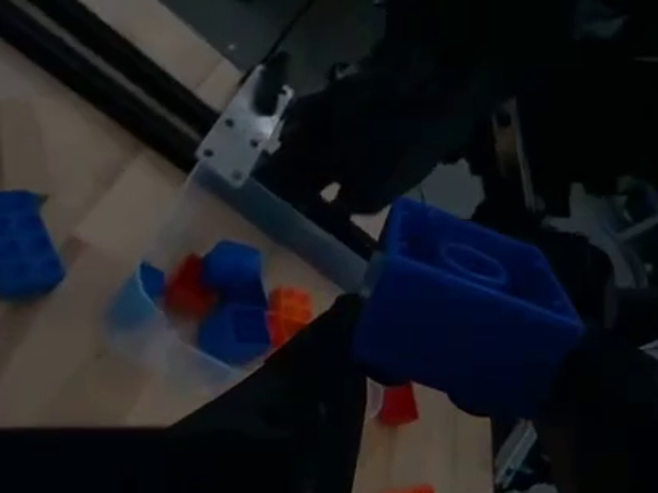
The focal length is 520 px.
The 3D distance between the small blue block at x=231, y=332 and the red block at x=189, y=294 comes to 4.5 cm.
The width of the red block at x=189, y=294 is 2.8 cm.
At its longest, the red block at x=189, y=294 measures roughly 4.0 cm.
